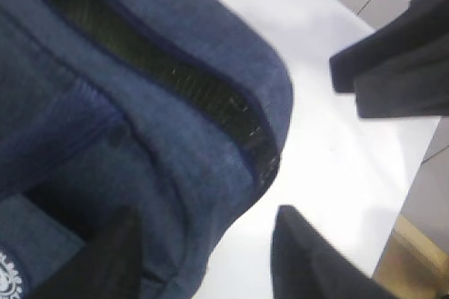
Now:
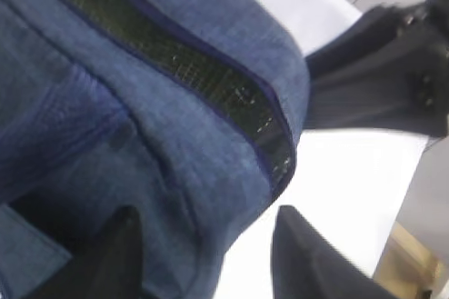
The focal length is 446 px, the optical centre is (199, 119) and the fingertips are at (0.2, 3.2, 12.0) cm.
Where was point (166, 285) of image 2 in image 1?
[163, 264]
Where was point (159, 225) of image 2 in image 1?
[150, 211]
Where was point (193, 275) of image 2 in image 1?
[183, 253]
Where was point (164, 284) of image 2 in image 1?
[161, 263]
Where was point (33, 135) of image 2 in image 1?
[45, 135]
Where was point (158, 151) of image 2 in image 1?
[148, 146]
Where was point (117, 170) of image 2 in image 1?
[117, 164]
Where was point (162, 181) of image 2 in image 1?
[153, 171]
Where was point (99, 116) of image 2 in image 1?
[98, 119]
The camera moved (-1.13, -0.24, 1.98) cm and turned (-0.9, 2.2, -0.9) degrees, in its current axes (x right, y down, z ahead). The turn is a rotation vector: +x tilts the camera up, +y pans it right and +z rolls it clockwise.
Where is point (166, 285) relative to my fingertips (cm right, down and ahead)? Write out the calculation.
In image 1: (163, 264)
Lens distortion: small
Without the rotation = (163, 264) rotated by (0.9, -2.2, 0.9) degrees = (144, 256)
Parallax in y = 256 - 285 = -29 px
Pixels from centre = 256 - 119 = 137 px
Depth = (focal length * move down - pixels from centre * move ahead) / parallax = (446 * (-0.24) - 137 * 1.98) / (-29) = (-107.04 - 271.26) / (-29) = -378.3 / (-29) = 13.0 cm
Right of the camera = (x - centre x) * depth / focal length = (166 - 199) * 13.0 / 446 = -1.0 cm
Down from the camera = (y - centre y) * depth / focal length = (285 - 119) * 13.0 / 446 = 4.8 cm
From the fingertips = (right, down, depth) - fingertips = (-1.0, 4.8, 13.0) - (0.2, 3.2, 12.0) = (-1.2, 1.6, 1.0) cm
Would the fingertips close on that exact spot? no
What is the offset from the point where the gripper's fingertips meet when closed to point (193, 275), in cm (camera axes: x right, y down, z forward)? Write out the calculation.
In image 1: (183, 253)
Lens distortion: small
Without the rotation = (183, 253) rotated by (0.9, -2.2, 0.9) degrees = (164, 245)
Parallax in y = 245 - 275 = -30 px
Pixels from centre = 245 - 119 = 126 px
Depth = (focal length * move down - pixels from centre * move ahead) / parallax = (446 * (-0.24) - 126 * 1.98) / (-30) = (-107.04 - 249.48) / (-30) = -356.52 / (-30) = 11.9 cm
Right of the camera = (x - centre x) * depth / focal length = (193 - 199) * 11.9 / 446 = -0.2 cm
Down from the camera = (y - centre y) * depth / focal length = (275 - 119) * 11.9 / 446 = 4.2 cm
From the fingertips = (right, down, depth) - fingertips = (-0.2, 4.2, 11.9) - (0.2, 3.2, 12.0) = (-0.4, 1.0, -0.1) cm
Would the fingertips close on that exact spot? yes
